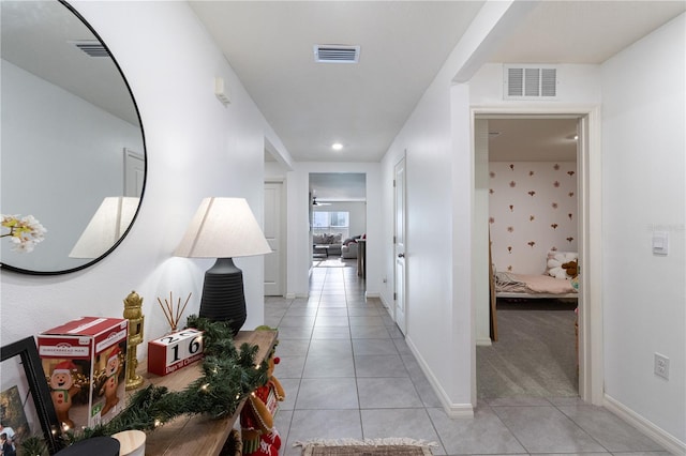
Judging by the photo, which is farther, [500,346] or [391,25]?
[500,346]

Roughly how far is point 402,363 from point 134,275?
2.37m

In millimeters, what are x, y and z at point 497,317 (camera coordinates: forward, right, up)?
(4219, 2109, -1219)

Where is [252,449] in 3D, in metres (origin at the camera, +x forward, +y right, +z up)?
(1.39, -0.41, -0.99)

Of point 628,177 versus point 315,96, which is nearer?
point 628,177

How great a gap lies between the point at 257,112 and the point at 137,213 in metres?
2.03

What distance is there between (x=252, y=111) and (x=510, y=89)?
6.64ft

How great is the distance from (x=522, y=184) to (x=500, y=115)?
3.80 m

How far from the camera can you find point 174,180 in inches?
54.7

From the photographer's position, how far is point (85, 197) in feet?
2.85

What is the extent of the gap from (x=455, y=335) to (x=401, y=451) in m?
0.74

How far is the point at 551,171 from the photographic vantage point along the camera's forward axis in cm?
539

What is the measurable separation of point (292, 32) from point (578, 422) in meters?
2.94

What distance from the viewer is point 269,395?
1.54 meters

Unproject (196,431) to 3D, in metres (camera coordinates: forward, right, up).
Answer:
(0.78, -0.37, -0.52)

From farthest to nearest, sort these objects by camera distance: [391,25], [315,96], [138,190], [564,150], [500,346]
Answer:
[564,150] → [500,346] → [315,96] → [391,25] → [138,190]

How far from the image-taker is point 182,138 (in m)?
1.46

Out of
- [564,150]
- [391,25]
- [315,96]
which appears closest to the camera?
[391,25]

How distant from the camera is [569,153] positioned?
16.0 ft

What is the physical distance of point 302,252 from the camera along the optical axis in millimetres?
5379

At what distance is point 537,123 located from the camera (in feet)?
11.7

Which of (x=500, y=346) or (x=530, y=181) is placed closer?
(x=500, y=346)

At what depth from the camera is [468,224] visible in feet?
6.64
